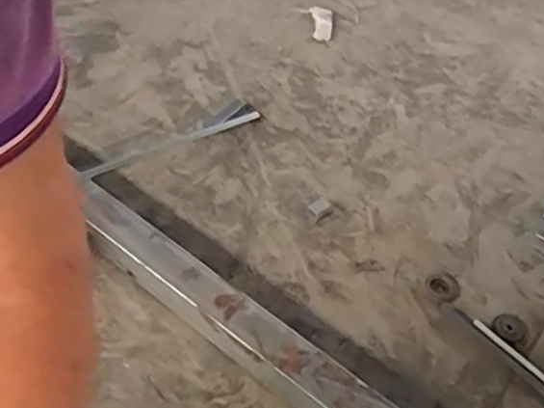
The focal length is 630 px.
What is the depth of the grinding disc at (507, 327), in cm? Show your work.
Endpoints: (494, 318), (525, 337)
Physical size ≈ 9.4 cm
Size in pixels = sqrt((525 - 494)^2 + (337 - 318)^2) = 36 px
Distance = focal length * physical size / size in pixels = 630 * 9.4 / 36 = 164.5 cm
